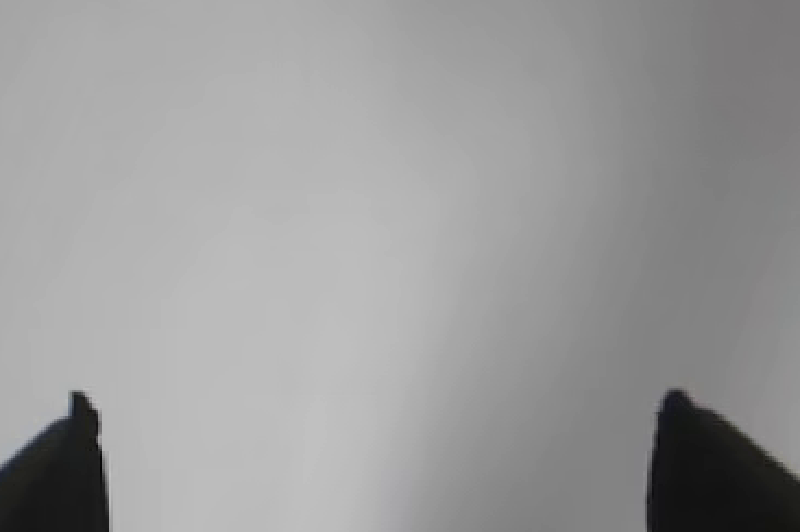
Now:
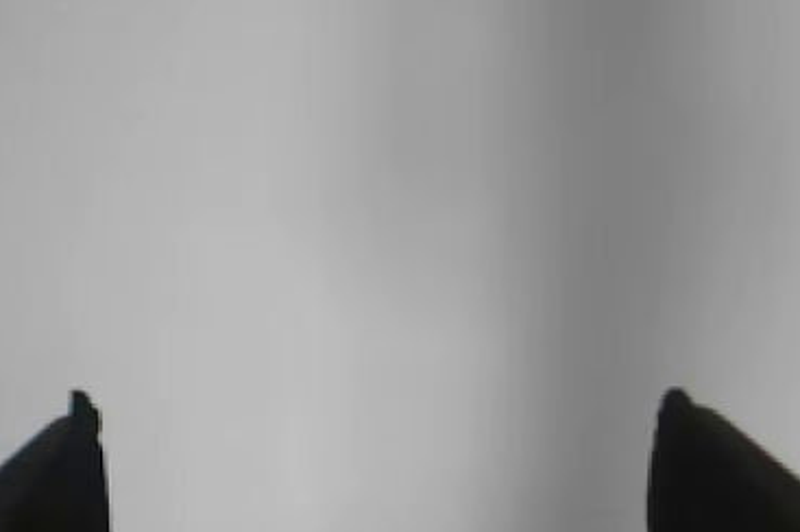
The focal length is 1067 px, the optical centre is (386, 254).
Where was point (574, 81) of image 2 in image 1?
[493, 475]
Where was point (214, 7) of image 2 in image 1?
[97, 340]
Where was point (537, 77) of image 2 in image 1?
[453, 464]
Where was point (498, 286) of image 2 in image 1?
out of view
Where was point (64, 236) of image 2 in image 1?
out of view
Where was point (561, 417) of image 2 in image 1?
out of view
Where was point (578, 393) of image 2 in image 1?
out of view
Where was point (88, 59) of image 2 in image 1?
out of view
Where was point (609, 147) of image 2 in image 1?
out of view
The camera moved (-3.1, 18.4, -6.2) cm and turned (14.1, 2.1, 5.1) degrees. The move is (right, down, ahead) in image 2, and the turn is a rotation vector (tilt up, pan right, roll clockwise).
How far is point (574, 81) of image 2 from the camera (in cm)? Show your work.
In image 1: (493, 475)
Lens distortion: small
Corrected for the turn = (493, 475) rotated by (-14.1, -2.1, -5.1) degrees = (494, 758)
Shift in y = 758 - 81 = 677 px
Pixels from centre = 758 - 254 = 504 px
Depth = (focal length * move down - pixels from centre * move ahead) / shift = (1067 * 18.4 - 504 * (-6.2)) / 677 = (19632.8 - (-3124.8)) / 677 = 22757.6 / 677 = 33.6 cm
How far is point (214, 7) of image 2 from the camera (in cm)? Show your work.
In image 1: (97, 340)
Lens distortion: small
Corrected for the turn = (97, 340) rotated by (-14.1, -2.1, -5.1) degrees = (59, 647)
Shift in y = 647 - 7 = 640 px
Pixels from centre = 647 - 254 = 393 px
Depth = (focal length * move down - pixels from centre * move ahead) / shift = (1067 * 18.4 - 393 * (-6.2)) / 640 = (19632.8 - (-2436.6)) / 640 = 22069.4 / 640 = 34.5 cm
